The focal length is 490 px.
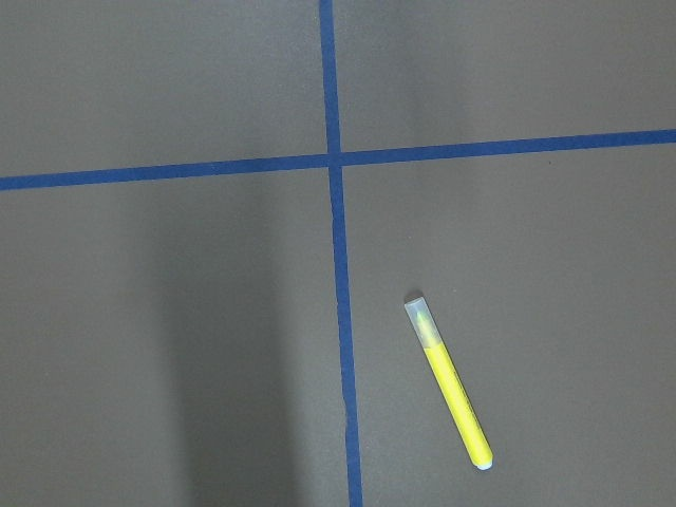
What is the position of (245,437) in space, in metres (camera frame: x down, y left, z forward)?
(0.143, 0.071, 0.375)

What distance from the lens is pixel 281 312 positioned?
37.2 centimetres

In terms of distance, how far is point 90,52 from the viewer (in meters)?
0.371

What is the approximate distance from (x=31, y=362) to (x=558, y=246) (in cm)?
41.4

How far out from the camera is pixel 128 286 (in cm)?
37.4

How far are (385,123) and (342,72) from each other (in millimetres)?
50

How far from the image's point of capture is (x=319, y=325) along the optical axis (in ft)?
1.220

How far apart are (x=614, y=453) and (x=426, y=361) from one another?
0.159 meters

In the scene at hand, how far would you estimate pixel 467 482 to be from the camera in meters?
0.372

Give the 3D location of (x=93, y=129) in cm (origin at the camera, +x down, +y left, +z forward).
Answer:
(-9.4, 18.7, 37.2)

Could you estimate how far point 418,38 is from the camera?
36.5 centimetres

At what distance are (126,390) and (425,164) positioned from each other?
11.31 inches

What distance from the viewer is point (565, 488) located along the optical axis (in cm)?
37.0

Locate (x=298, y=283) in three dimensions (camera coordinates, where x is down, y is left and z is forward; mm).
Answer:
(24, 30, 371)

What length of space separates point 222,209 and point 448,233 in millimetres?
172

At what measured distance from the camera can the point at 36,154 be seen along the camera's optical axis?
373 mm

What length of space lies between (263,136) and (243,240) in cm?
8.0

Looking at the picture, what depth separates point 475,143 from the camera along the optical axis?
0.366 meters
